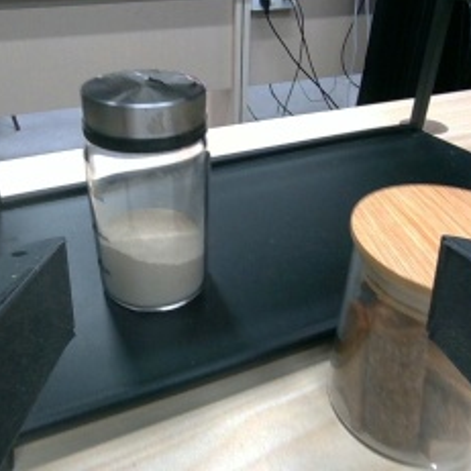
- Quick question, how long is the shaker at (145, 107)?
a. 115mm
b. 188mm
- a.
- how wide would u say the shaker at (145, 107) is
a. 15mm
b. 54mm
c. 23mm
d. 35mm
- b.
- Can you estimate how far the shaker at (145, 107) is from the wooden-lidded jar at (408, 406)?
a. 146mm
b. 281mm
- a.
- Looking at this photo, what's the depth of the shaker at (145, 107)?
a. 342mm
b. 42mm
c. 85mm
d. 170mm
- d.
